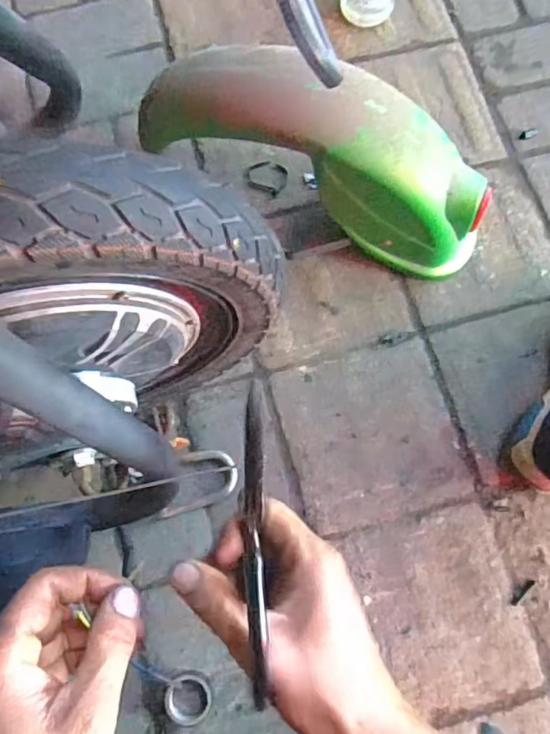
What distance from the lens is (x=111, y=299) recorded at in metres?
0.324

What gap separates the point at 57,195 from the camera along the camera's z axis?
0.240 meters

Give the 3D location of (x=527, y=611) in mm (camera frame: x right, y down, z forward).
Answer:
(266, 259, 571)

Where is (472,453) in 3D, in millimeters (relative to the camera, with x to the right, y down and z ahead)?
(222, 98, 614)

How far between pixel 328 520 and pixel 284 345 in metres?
0.207

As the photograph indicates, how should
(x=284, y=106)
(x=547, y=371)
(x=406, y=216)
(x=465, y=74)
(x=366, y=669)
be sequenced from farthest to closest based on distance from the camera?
(x=465, y=74), (x=547, y=371), (x=406, y=216), (x=284, y=106), (x=366, y=669)

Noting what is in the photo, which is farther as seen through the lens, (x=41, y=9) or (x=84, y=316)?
(x=41, y=9)

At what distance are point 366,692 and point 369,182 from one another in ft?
1.473

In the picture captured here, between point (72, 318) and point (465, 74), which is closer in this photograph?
point (72, 318)

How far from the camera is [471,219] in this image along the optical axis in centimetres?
57.4

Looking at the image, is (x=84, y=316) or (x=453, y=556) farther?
(x=453, y=556)

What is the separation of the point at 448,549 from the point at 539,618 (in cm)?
11.6

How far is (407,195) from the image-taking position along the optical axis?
54.5 centimetres

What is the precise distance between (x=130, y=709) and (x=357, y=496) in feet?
1.045

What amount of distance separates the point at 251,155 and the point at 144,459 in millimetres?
569

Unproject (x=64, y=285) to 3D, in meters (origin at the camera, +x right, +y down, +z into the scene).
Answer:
(-0.120, -0.046, 0.303)

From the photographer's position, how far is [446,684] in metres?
0.543

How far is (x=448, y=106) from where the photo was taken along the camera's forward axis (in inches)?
29.54

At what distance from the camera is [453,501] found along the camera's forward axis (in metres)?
0.594

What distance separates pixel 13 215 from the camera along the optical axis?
234 millimetres

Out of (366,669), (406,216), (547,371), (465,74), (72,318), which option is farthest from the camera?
(465,74)

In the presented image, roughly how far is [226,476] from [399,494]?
0.631 ft

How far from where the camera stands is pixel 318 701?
0.235 metres
